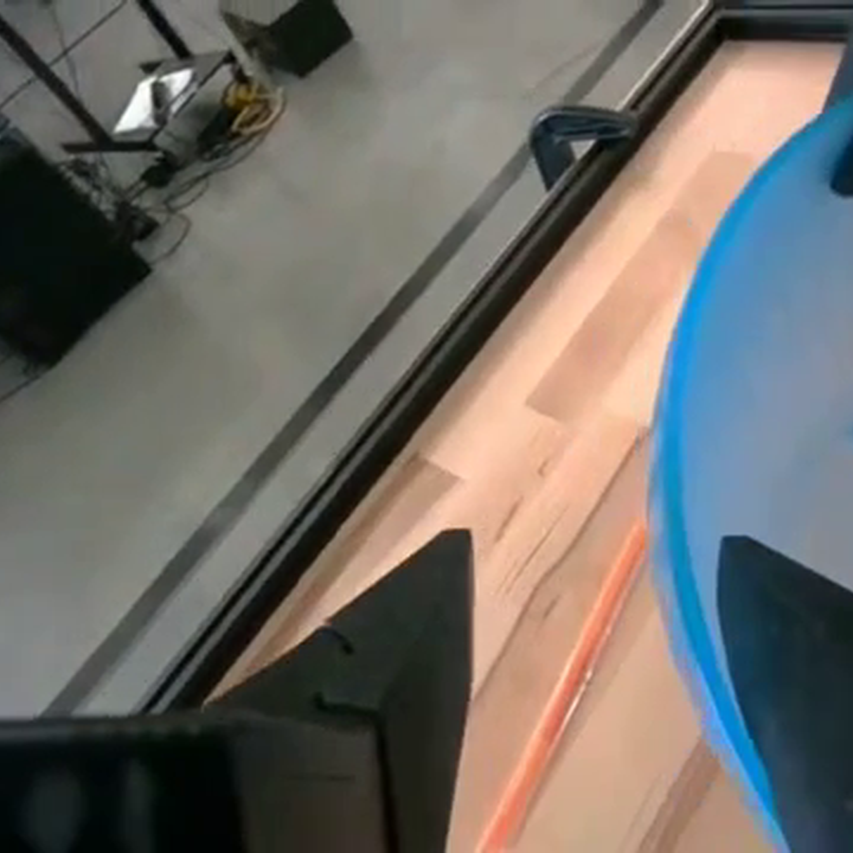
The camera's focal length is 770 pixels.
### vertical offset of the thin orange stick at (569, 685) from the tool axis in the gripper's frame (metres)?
0.162 down

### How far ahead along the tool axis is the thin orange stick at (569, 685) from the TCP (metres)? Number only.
0.181

